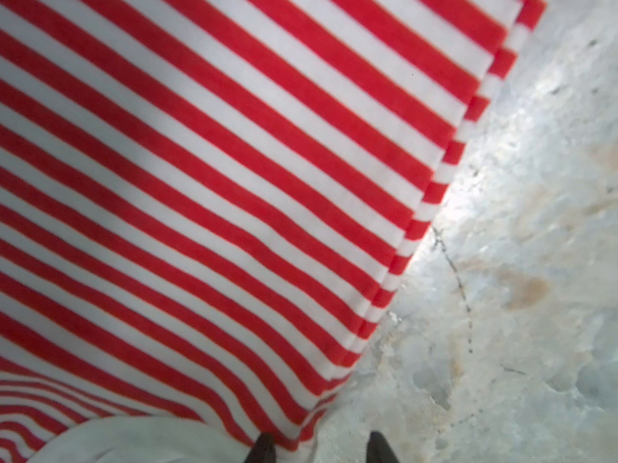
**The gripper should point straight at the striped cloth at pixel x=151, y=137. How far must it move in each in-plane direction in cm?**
left 4.0 centimetres, then up 7.4 centimetres

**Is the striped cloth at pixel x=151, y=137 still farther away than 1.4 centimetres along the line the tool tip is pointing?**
yes

